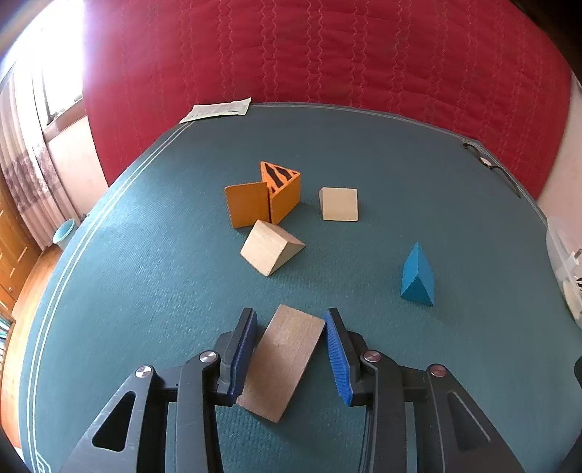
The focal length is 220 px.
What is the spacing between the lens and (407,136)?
32.7cm

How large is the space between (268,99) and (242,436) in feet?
1.86

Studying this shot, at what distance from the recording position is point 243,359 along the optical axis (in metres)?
0.08

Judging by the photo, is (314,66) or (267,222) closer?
(267,222)

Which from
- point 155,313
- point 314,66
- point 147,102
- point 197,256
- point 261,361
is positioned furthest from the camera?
point 147,102

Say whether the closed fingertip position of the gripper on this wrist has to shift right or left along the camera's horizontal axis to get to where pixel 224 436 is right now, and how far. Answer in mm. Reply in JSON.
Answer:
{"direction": "left", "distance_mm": 35}

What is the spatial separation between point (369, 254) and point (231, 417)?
0.14 metres

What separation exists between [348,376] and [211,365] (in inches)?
1.96

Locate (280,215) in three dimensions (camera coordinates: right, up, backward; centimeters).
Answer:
(-1.0, 3.2, -17.7)

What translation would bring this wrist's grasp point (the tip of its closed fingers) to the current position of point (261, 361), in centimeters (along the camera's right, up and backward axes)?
(-1.5, -1.7, 2.9)

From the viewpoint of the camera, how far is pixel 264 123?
32.9cm

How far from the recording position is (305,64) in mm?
362

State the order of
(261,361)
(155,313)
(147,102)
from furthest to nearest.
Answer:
(147,102) > (155,313) > (261,361)

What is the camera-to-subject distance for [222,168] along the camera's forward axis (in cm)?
23.6

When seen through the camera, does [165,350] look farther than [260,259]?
No

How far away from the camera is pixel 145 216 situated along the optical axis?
0.19 m

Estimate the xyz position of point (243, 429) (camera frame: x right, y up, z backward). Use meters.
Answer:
(-0.026, -0.089, -0.088)

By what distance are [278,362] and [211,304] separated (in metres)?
0.06

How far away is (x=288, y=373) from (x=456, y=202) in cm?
25.7

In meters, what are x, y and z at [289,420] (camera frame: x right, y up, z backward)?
(-0.002, -0.084, -0.093)

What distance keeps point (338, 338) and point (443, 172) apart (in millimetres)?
301

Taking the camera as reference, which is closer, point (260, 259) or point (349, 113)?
point (260, 259)

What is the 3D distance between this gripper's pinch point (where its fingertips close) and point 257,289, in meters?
0.03

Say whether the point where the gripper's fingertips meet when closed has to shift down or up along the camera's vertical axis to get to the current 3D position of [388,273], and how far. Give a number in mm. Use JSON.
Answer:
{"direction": "up", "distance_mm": 23}

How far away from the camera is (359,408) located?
0.10 m

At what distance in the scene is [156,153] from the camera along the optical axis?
0.28 metres

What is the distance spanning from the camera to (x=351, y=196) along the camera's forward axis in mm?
177
